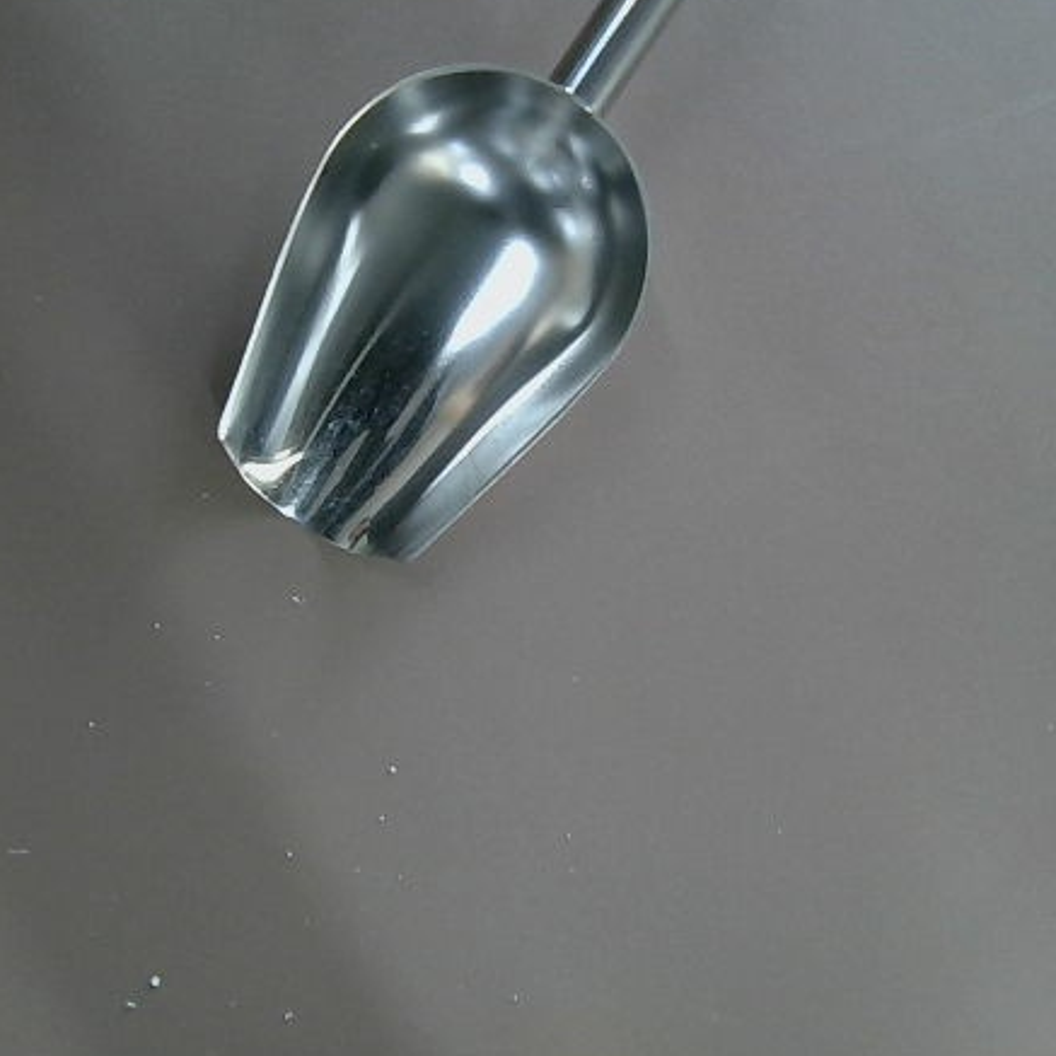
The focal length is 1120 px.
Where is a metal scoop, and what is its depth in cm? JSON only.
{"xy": [457, 286], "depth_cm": 32.0}
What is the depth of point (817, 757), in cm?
36.5
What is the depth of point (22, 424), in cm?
34.2
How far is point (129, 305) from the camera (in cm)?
34.1
